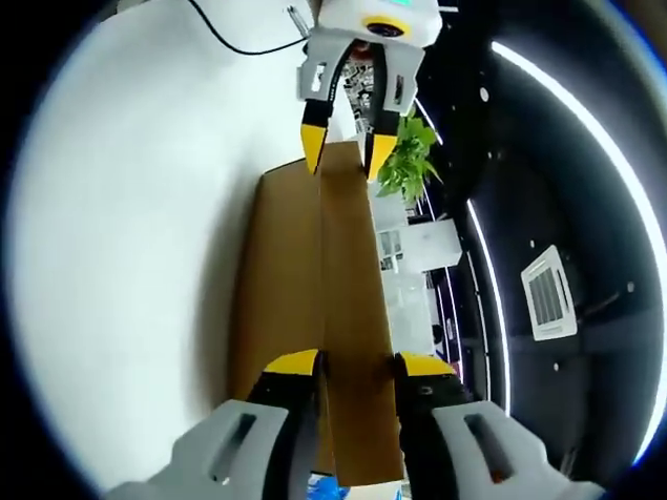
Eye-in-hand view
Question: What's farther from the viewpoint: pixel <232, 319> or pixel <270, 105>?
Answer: Pixel <270, 105>

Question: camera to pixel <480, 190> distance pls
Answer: 307.7 cm

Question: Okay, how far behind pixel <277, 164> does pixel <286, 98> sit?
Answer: 5.4 cm

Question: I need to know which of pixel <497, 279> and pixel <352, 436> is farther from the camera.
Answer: Pixel <497, 279>

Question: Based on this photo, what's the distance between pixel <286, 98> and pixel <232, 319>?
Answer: 39.8 cm

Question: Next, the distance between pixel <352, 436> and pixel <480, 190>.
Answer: 404.7 cm

